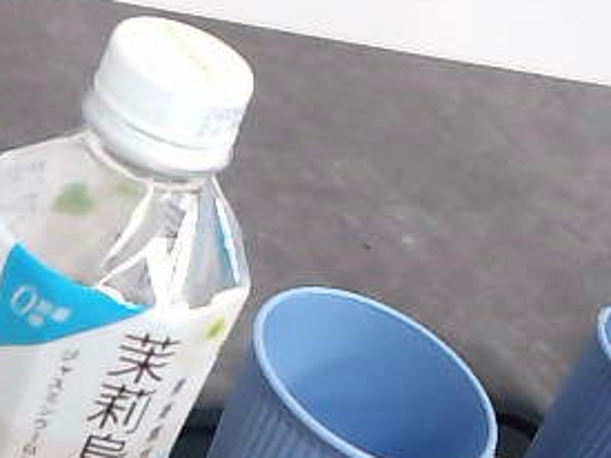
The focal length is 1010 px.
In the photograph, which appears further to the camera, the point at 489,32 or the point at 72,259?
the point at 489,32

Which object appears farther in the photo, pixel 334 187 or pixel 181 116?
pixel 334 187

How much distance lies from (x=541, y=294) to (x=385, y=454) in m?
0.335

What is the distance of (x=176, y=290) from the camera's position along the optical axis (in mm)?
204

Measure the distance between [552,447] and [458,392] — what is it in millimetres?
101

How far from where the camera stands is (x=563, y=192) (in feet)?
2.686

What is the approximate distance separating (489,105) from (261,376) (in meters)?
0.662

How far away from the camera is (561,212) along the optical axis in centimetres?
78.9

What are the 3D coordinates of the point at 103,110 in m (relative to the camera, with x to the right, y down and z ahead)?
(-0.040, -0.023, 0.197)

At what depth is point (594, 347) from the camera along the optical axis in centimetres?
40.7

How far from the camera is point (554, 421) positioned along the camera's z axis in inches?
16.78

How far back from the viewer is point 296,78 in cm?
79.3

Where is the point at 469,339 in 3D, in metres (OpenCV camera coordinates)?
(0.094, 0.064, 0.588)

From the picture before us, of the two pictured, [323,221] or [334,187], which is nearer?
[323,221]

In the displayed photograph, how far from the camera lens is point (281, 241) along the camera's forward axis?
59.1 cm

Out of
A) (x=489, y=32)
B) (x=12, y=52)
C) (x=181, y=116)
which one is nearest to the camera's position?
(x=181, y=116)

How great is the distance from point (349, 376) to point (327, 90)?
0.470 metres

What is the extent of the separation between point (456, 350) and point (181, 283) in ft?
1.267

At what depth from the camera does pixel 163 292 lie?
7.97 inches

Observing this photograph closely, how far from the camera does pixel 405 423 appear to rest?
0.354m

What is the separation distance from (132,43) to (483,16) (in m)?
0.807

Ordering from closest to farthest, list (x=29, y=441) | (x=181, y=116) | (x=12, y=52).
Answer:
(x=181, y=116) < (x=29, y=441) < (x=12, y=52)

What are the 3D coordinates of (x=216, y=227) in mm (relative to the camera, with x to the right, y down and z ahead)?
(-19, 0, 217)
